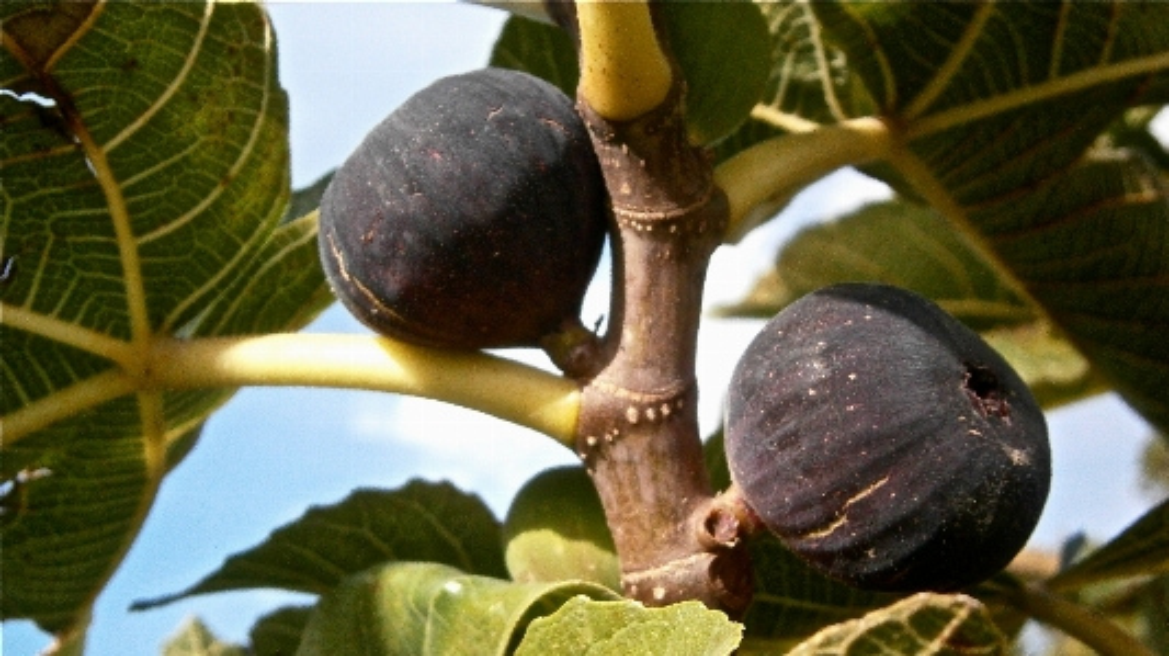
**Next: the fig stem @ 371,374 or the green leaf @ 926,275, which is closer to the camera?**
fig stem

**For my lab report, what is the width of the fig stem @ 371,374 in inches? Leave out the unit.**
0.3

**open gripper how much for the dark fig fruit @ 887,442 in inches? Leave out the unit.**
1.7

